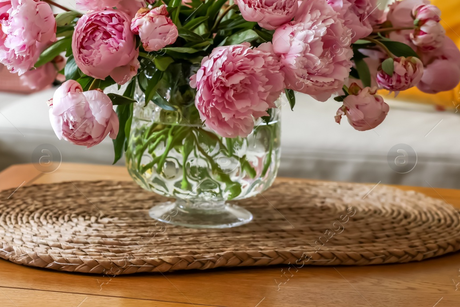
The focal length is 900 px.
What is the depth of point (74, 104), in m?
0.89
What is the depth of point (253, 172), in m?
1.03
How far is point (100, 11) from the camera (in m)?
0.91
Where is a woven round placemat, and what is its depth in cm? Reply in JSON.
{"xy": [163, 248], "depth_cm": 99.1}
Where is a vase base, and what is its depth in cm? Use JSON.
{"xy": [200, 214], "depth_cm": 108.0}
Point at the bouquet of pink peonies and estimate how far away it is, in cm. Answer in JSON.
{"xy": [194, 32], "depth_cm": 98.5}
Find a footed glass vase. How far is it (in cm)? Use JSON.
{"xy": [197, 156], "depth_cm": 101.5}
